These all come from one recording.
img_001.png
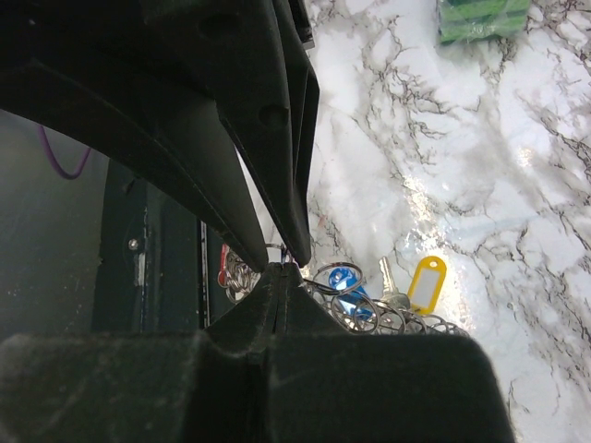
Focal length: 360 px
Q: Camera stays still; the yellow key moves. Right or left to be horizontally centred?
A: left
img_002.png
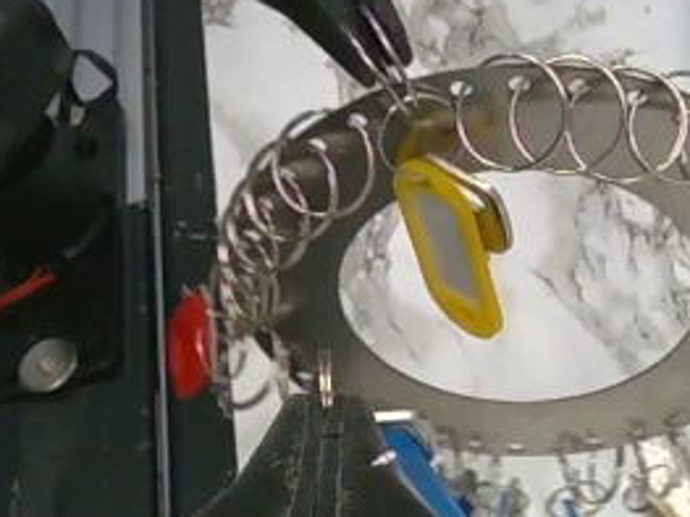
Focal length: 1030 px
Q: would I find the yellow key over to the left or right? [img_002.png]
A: right
